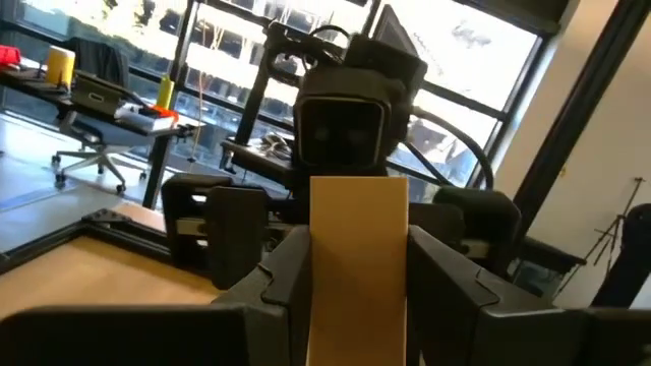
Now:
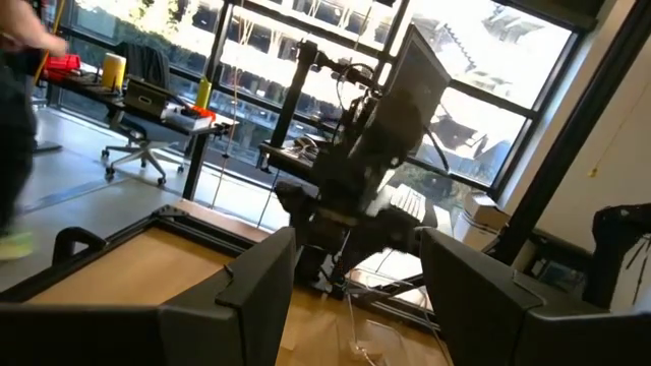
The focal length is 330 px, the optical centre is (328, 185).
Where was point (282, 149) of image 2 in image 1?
[248, 147]
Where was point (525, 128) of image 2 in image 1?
[496, 130]
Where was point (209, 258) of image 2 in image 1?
[153, 272]
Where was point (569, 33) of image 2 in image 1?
[535, 37]
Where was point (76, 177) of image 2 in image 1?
[20, 185]
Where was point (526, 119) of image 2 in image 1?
[497, 121]
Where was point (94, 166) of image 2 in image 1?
[42, 173]
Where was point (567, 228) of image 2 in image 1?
[539, 227]
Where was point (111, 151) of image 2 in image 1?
[63, 157]
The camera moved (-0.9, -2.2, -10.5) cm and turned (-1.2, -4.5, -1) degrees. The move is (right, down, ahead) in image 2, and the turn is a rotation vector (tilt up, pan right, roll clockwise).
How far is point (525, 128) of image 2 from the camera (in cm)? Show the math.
Match in image 1: (496, 130)
Lens distortion: small
Without the rotation = (496, 130) rotated by (1.2, 4.5, 1) degrees = (532, 124)
Shift in x = 532 − 525 = 7 px, too small to triangulate
Estimated depth ≈ 333.5 cm
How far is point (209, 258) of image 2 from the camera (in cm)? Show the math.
Match in image 1: (153, 272)
Lens distortion: small
Without the rotation = (153, 272) rotated by (1.2, 4.5, 1) degrees = (184, 259)
Shift in x = 184 − 209 = -25 px
Pixels from centre = 184 − 328 = -144 px
Depth = (focal length × move right − pixels from centre × move ahead) / shift = (330 × (-0.9) − (-144) × (-10.5)) / (-25) = (-297 − 1512) / (-25) = -1809 / (-25) = 72.4 cm
